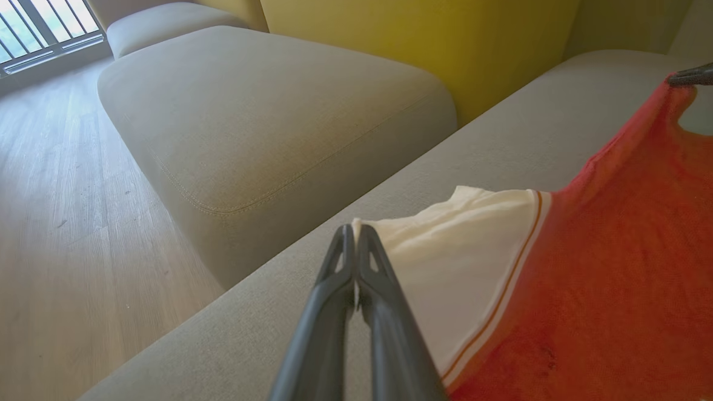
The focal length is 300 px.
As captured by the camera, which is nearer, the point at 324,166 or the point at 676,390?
the point at 676,390

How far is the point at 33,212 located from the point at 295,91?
3.917 feet

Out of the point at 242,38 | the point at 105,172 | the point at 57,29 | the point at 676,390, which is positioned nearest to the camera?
the point at 676,390

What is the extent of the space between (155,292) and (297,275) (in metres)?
0.649

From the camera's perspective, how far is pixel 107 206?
0.992 metres

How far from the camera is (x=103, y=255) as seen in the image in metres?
0.826

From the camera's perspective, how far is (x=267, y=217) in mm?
415

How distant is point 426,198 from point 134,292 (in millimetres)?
794

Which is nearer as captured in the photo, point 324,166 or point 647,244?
point 647,244

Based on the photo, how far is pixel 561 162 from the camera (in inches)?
12.13

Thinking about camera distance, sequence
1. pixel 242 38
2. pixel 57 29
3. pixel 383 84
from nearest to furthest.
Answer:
pixel 383 84
pixel 242 38
pixel 57 29

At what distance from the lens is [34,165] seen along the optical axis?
1300 millimetres

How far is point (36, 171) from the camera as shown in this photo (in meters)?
1.248

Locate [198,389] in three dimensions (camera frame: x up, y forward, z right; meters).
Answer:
(-0.135, 0.202, -0.113)

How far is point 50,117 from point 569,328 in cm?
257.6

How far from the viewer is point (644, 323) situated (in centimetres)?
18.2

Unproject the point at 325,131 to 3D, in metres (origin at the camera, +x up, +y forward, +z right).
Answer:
(0.110, 0.479, -0.050)

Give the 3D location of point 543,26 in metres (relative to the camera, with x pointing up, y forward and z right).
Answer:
(0.356, 0.601, 0.381)

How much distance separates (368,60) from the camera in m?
0.677

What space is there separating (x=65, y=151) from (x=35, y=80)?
6.215 feet

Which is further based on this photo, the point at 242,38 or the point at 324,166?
the point at 242,38

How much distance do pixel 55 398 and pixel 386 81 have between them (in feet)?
3.073

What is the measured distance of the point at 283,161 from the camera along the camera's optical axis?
44.1 cm
